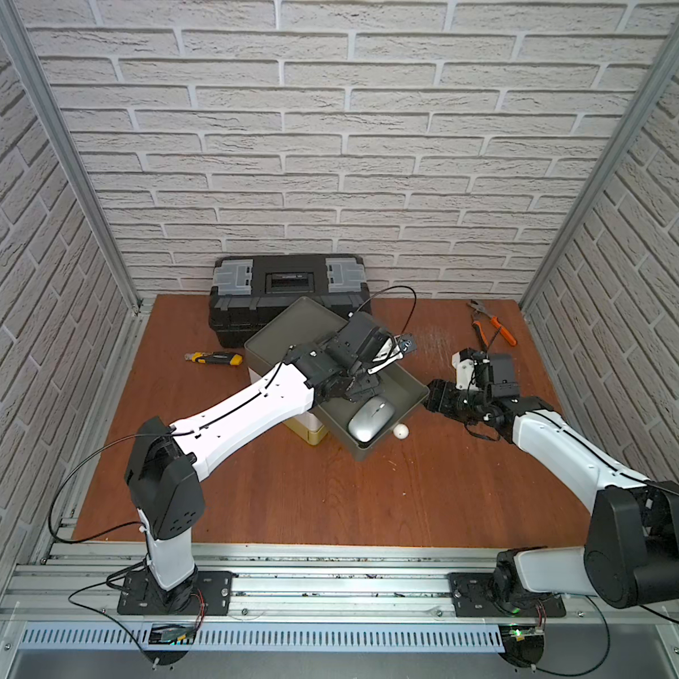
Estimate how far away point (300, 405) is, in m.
0.541
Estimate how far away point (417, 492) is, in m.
0.880
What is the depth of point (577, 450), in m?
0.525
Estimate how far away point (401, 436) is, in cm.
78.2
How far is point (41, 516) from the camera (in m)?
0.854
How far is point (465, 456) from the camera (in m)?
0.936
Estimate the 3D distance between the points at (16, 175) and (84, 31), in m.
0.289
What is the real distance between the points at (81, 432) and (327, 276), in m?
0.720
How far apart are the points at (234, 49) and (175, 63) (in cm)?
11.8
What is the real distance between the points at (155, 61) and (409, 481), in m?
0.990
